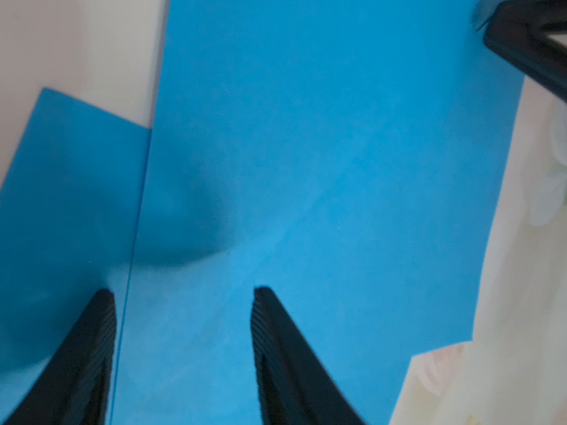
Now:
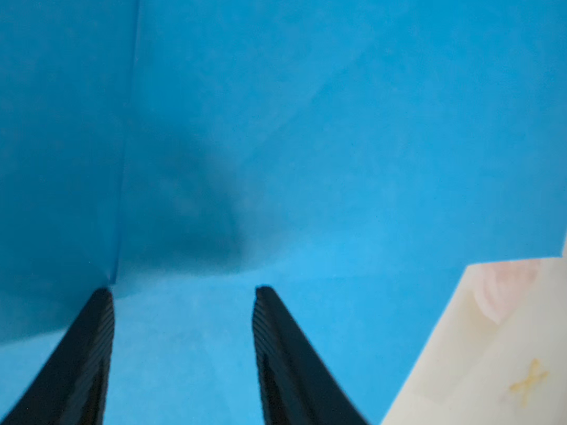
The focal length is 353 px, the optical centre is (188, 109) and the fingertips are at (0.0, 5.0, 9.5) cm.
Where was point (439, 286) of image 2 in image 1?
[391, 379]
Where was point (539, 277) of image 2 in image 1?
[465, 349]
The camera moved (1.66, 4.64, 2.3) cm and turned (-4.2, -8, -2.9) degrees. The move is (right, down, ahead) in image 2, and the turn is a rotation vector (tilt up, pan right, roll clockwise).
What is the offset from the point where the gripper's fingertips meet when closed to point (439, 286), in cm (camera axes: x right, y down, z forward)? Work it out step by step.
Match in image 1: (391, 379)
Lens distortion: small, but non-square pixels can throw off triangulation
Depth: about 12.8 cm
Right of the camera: about 9.2 cm
Down from the camera: about 6.0 cm
Offset = (right, down, depth) - fingertips = (9.2, 6.0, 12.8) - (0.0, 5.0, 9.5) = (9.2, 1.0, 3.3) cm
Is that point where the fingertips would close? no
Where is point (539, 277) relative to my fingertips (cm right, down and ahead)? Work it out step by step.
Match in image 1: (465, 349)
Lens distortion: small
Without the rotation = (465, 349) rotated by (4.2, 8, 2.9) degrees = (524, 356)
Disparity in y = 356 - 277 = 79 px
Pixels from centre = 356 - 109 = 247 px
Depth = (focal length * move down - pixels from centre * move ahead) / disparity = (353 * 4.64 - 247 * 2.3) / 79 = (1637.92 - 568.1) / 79 = 1069.82 / 79 = 13.5 cm
Right of the camera: about 13.5 cm
Down from the camera: about 6.0 cm
Offset = (right, down, depth) - fingertips = (13.5, 6.0, 13.5) - (0.0, 5.0, 9.5) = (13.5, 1.0, 4.0) cm
Is that point where the fingertips would close? no
